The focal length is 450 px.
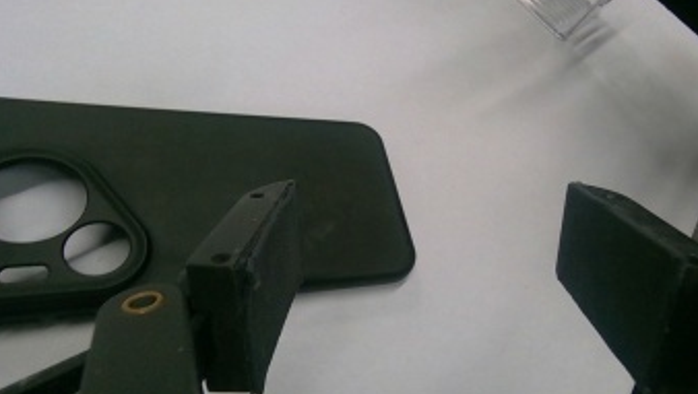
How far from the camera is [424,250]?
0.201m

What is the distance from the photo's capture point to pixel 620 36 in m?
0.391

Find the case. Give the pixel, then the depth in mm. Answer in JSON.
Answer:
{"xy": [151, 199], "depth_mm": 159}

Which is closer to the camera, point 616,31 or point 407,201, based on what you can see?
point 407,201

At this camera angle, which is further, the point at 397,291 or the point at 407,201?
the point at 407,201

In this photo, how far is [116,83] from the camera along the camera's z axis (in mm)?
190

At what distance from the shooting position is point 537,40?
333 mm

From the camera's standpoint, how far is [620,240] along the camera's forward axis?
0.082 m

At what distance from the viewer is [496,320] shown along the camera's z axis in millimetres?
195

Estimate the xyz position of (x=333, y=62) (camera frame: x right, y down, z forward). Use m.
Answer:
(-0.008, -0.071, 0.241)

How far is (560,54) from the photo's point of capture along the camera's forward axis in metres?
0.335

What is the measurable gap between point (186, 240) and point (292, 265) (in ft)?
0.235

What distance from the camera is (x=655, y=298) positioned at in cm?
7.2

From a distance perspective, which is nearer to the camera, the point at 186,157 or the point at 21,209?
the point at 21,209

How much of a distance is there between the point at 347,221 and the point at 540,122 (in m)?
0.169

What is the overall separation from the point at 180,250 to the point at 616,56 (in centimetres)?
38.3

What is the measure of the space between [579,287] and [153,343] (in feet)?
0.277

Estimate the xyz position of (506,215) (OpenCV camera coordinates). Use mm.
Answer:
(83, 10, 230)
